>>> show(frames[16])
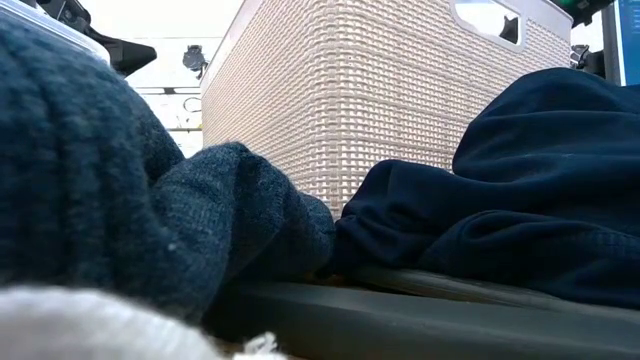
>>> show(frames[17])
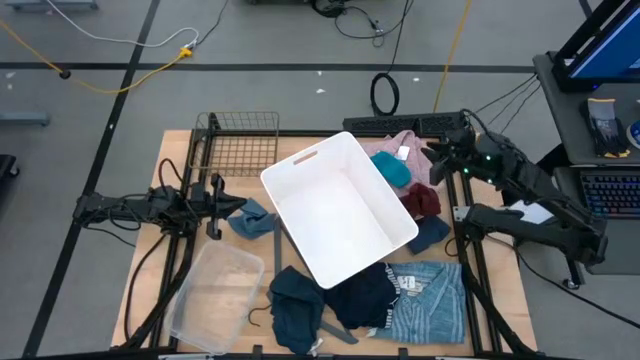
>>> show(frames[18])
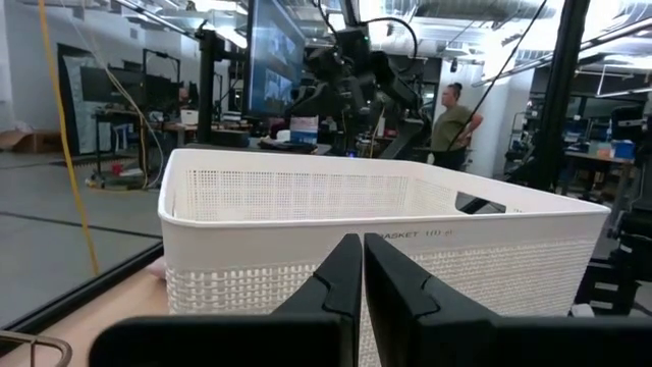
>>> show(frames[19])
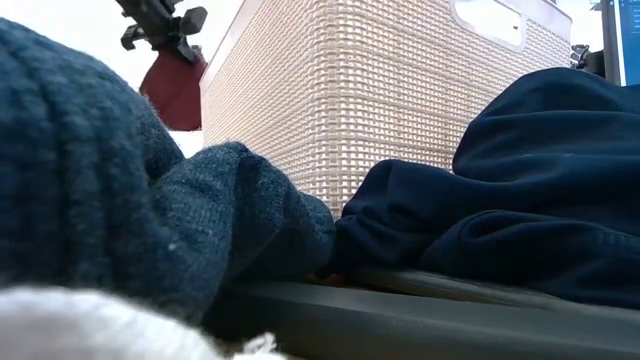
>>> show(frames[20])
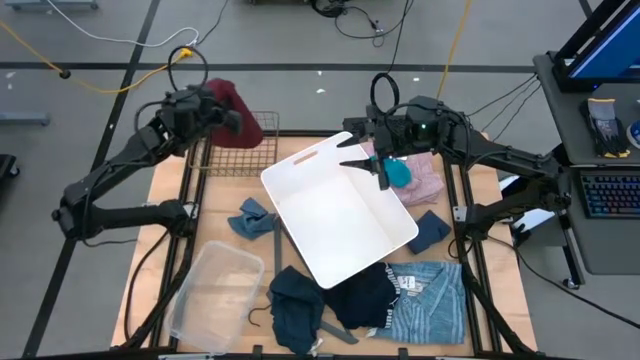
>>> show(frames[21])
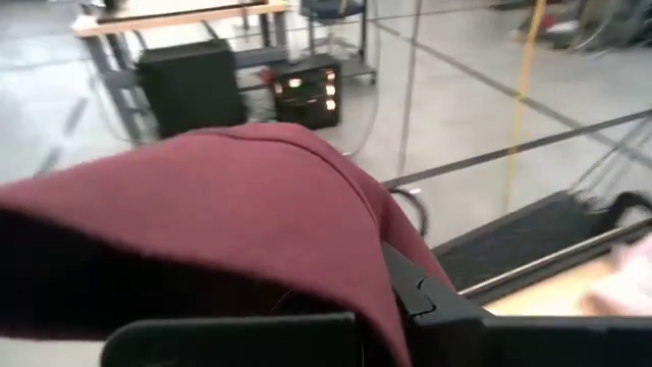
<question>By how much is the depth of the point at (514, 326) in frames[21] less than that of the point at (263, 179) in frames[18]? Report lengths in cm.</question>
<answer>40.9</answer>
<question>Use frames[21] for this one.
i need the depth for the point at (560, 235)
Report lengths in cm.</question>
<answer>88.7</answer>
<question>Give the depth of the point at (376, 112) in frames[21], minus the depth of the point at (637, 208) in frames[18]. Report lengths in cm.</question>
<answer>213.5</answer>
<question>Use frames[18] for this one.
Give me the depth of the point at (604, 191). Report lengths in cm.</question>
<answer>472.0</answer>
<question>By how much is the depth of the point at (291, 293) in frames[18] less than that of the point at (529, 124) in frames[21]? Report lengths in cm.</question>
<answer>235.8</answer>
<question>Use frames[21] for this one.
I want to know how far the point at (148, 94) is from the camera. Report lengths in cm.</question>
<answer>202.4</answer>
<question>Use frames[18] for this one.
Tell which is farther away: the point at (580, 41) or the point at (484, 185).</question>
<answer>point at (580, 41)</answer>
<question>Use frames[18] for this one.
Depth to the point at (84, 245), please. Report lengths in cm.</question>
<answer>259.0</answer>
